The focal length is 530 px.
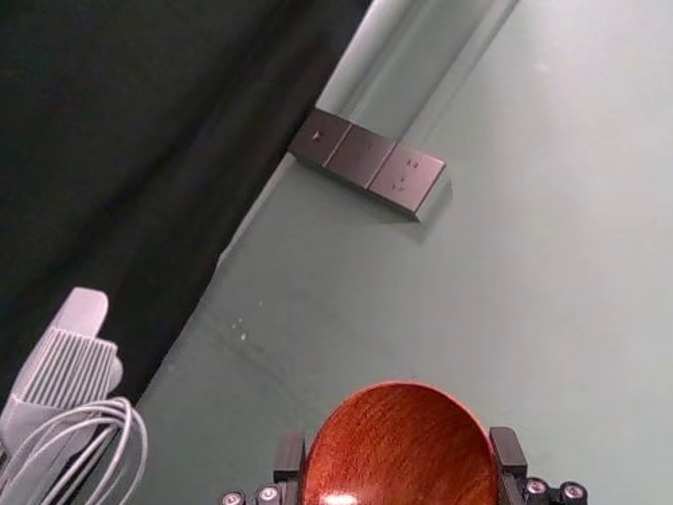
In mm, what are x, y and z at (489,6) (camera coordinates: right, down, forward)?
(250, -403, 850)

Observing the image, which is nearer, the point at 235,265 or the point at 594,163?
the point at 594,163

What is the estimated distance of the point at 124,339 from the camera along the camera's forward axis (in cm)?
86.2

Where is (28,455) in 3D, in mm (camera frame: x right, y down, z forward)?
(-122, 81, 214)

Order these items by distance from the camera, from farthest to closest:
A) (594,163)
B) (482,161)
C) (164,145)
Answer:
(164,145)
(482,161)
(594,163)

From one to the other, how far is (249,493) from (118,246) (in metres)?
0.42

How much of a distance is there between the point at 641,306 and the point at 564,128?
0.27 metres

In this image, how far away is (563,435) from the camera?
0.62 metres

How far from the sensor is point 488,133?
0.78 metres

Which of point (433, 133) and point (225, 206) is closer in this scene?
point (433, 133)

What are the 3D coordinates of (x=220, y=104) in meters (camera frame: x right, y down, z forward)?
(-0.185, -0.239, 0.859)

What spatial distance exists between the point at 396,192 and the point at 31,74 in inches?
20.09

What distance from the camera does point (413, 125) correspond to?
0.84 metres

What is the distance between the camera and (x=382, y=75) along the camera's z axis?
90.0 cm

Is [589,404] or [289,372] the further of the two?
[289,372]

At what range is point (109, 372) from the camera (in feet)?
0.78

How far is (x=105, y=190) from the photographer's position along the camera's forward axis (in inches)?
31.79

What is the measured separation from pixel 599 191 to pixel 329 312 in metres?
0.41

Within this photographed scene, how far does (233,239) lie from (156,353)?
22.4 cm

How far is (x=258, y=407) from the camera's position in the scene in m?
0.80

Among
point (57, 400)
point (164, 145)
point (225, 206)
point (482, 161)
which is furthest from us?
point (225, 206)

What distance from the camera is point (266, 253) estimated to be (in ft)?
2.91

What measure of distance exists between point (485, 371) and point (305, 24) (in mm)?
617
